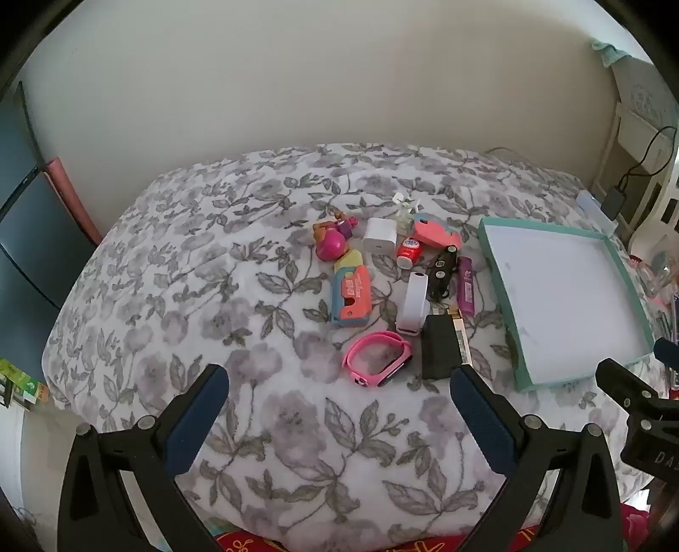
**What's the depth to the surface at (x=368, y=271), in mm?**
301

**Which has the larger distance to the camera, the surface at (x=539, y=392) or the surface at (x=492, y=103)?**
surface at (x=492, y=103)

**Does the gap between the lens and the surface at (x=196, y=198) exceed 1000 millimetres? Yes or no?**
no

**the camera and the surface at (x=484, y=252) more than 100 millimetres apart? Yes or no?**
yes

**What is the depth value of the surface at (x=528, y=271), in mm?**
285

